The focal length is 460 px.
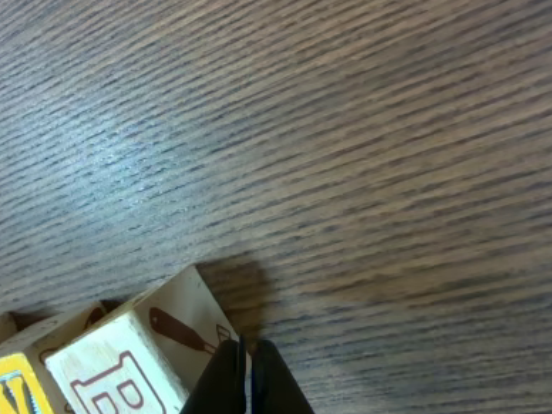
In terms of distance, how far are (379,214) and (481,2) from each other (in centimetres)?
4.7

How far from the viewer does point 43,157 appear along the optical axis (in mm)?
125

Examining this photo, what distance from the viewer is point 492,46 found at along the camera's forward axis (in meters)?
0.09

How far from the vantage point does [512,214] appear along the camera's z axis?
0.318 ft

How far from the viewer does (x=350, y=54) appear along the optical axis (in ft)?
0.32

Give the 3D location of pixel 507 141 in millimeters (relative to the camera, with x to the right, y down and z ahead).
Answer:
(46, -13, 94)

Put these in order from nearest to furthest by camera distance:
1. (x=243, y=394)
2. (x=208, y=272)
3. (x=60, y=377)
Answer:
(x=243, y=394)
(x=60, y=377)
(x=208, y=272)

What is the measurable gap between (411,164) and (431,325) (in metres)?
0.04

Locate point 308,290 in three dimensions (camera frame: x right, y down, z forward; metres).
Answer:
(0.007, 0.020, 0.112)

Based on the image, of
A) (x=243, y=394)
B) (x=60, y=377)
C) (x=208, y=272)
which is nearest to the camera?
(x=243, y=394)

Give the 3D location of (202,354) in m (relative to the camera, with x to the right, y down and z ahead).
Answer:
(-0.016, 0.032, 0.101)

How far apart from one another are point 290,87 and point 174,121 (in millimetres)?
30

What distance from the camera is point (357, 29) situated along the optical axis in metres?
0.10

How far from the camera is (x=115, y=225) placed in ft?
0.40

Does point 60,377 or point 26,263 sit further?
point 26,263

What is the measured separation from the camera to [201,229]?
0.12 metres

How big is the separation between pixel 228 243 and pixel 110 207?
0.04 m

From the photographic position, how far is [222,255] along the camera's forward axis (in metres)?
0.12

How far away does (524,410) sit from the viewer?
10.5cm

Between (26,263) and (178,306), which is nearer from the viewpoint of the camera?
(178,306)

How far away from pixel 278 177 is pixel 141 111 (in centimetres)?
3.9

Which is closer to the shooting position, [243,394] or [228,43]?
[243,394]

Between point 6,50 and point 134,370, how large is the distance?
93 millimetres
